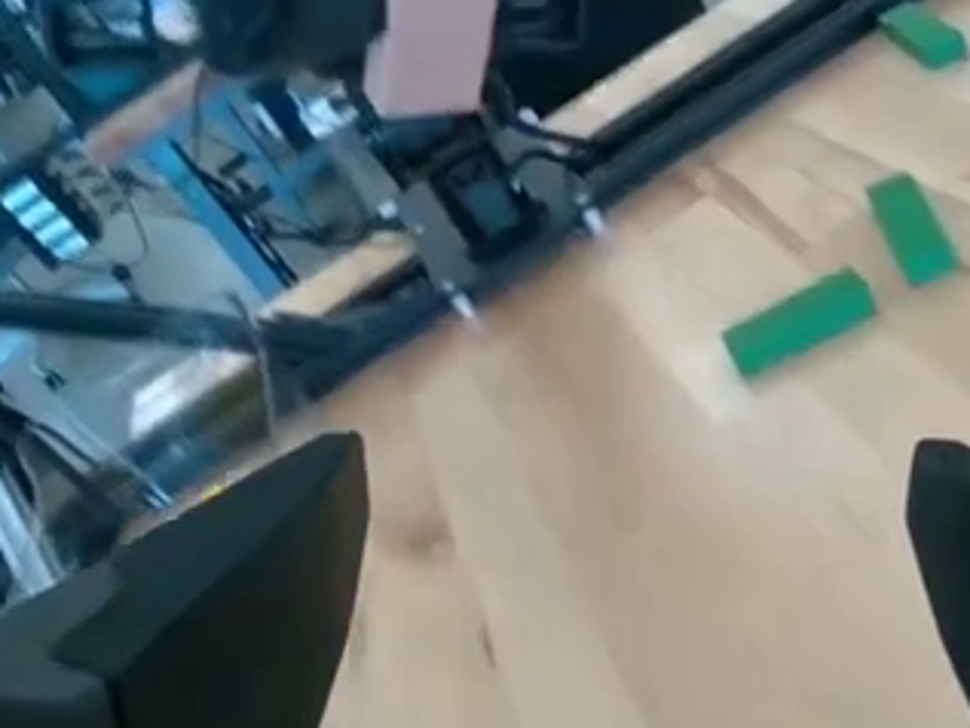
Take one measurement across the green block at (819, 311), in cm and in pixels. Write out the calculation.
Actual size ≈ 7.6 cm
Opposite edges: (730, 357), (869, 287)
Size in pixels = √((869 − 730)² + (357 − 287)²) = 156 px
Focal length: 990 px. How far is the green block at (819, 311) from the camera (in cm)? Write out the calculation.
Distance = focal length × actual size ÷ size in pixels = 990 × 7.6 ÷ 156 = 48.2 cm
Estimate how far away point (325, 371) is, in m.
0.680
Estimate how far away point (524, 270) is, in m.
0.670
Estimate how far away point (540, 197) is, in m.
0.676
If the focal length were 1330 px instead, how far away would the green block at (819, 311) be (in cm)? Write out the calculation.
Distance = focal length × actual size ÷ size in pixels = 1330 × 7.6 ÷ 156 = 64.8 cm
